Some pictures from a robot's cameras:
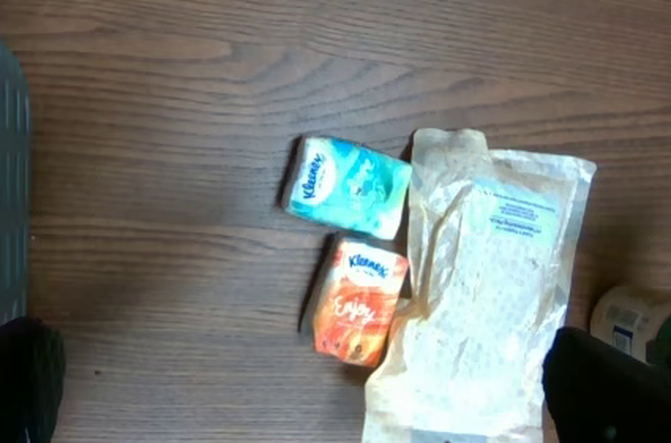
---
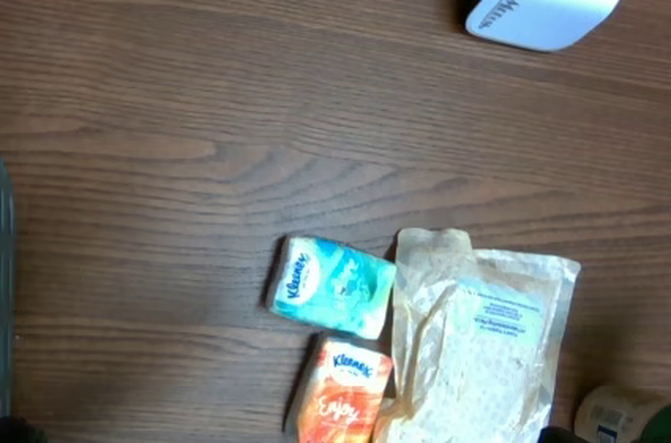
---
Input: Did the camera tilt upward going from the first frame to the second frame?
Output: yes
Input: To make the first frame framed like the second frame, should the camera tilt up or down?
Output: up
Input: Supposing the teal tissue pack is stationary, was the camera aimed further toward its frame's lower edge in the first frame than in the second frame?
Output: yes
